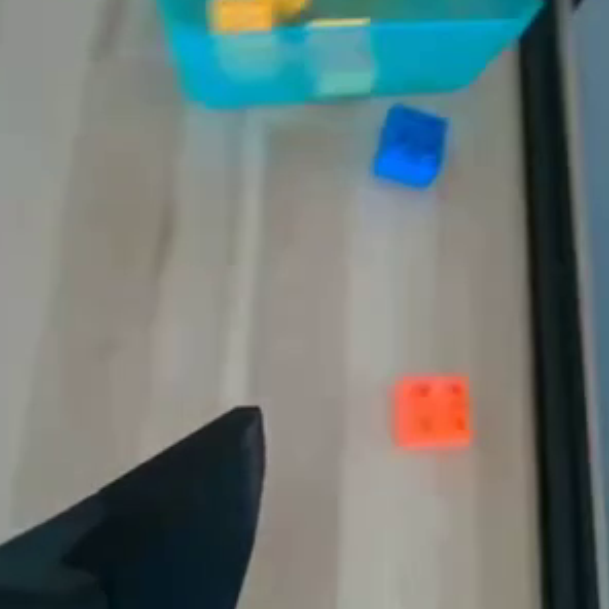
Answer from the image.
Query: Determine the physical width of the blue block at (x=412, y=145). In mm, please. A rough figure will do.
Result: 35 mm.
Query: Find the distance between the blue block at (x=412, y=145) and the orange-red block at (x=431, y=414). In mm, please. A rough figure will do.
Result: 142 mm.
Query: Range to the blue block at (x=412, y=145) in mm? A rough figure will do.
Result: 350 mm.
